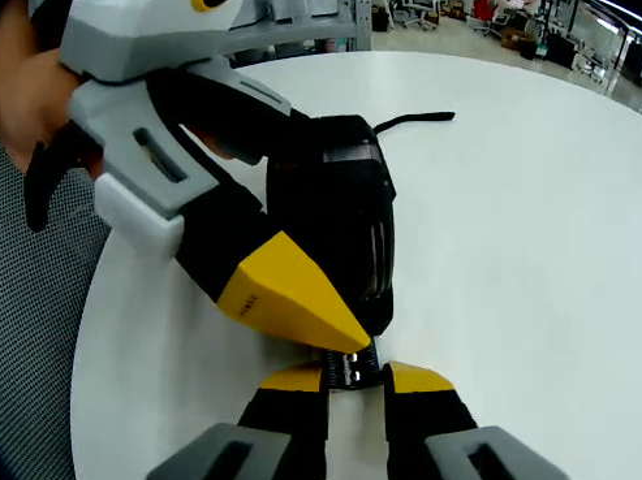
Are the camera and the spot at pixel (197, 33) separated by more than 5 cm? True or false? True.
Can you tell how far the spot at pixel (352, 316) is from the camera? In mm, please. 87
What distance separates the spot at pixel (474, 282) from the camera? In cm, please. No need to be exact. 14
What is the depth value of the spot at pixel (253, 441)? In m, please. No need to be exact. 0.05
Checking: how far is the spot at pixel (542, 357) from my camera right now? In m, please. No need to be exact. 0.11
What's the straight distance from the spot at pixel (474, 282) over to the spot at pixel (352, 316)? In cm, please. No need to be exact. 9
